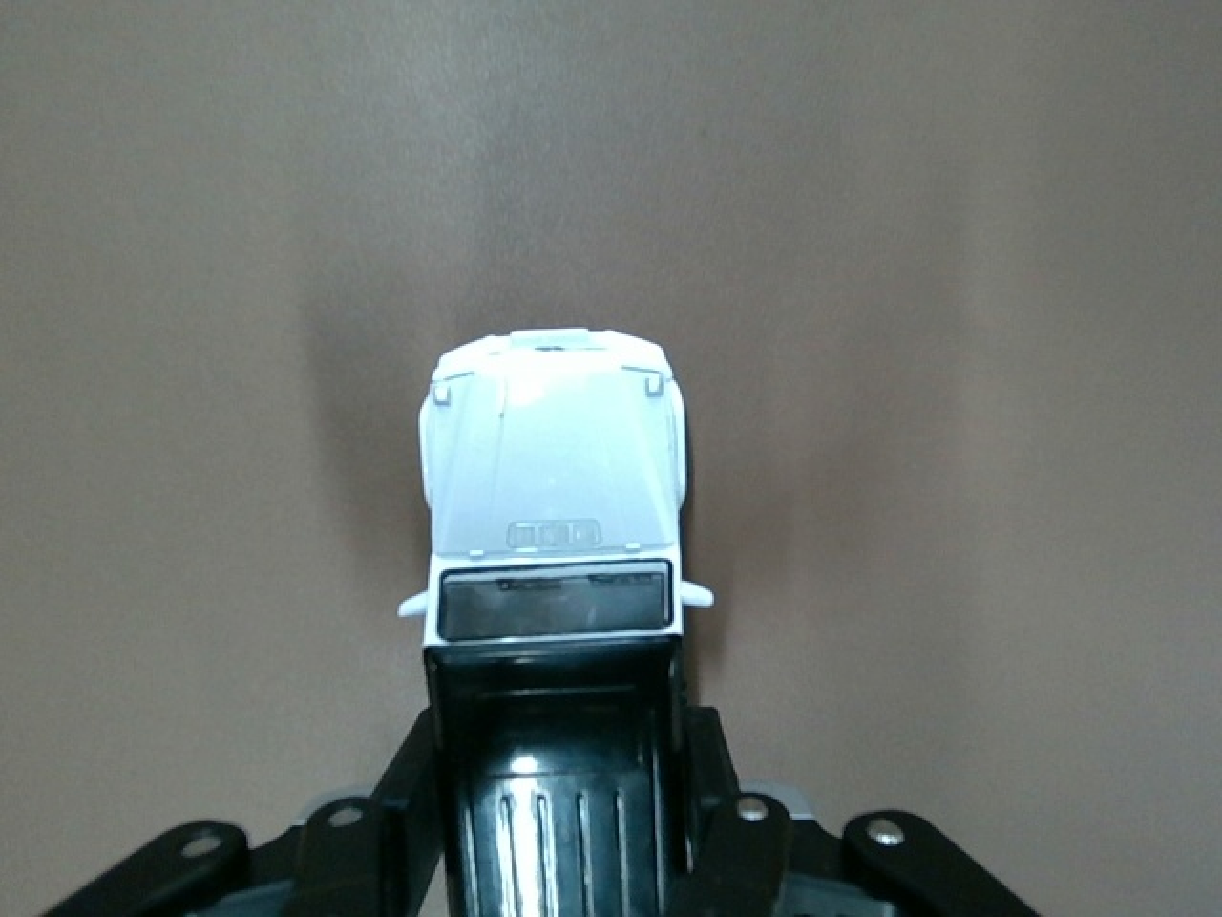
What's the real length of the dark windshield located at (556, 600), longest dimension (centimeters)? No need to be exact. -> 4 centimeters
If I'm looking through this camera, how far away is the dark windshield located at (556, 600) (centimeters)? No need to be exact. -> 13 centimeters
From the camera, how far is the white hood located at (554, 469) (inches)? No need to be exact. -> 5 inches
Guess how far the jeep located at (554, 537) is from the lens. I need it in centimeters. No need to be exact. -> 13 centimeters
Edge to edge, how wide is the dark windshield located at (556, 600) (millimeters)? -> 12 millimeters
